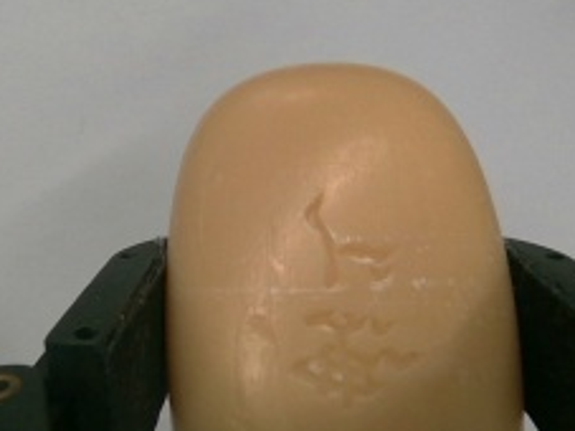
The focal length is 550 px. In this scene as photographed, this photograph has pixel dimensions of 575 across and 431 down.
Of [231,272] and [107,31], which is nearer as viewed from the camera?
[231,272]

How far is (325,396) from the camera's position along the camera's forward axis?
0.073m

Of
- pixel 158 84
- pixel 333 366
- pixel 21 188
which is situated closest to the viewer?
pixel 333 366

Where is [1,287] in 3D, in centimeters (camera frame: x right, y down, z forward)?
(-10.3, 2.6, 19.4)

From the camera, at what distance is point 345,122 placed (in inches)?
3.48

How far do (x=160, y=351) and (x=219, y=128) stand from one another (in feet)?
0.124

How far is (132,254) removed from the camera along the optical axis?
0.092 metres

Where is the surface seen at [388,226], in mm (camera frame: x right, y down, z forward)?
(15, 2, 81)

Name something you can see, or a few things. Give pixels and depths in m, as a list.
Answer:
- peach-coloured oval soap bar (343, 323): 0.076 m

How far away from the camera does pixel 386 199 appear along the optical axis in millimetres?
83

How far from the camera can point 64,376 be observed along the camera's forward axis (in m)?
0.065

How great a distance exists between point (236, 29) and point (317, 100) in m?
0.167

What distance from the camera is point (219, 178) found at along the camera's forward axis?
0.087 meters

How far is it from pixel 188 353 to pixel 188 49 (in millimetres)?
186

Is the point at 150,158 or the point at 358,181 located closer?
the point at 358,181

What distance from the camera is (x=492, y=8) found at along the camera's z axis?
251 mm

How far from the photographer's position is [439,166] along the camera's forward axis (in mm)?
88

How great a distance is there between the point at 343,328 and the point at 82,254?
0.489 feet
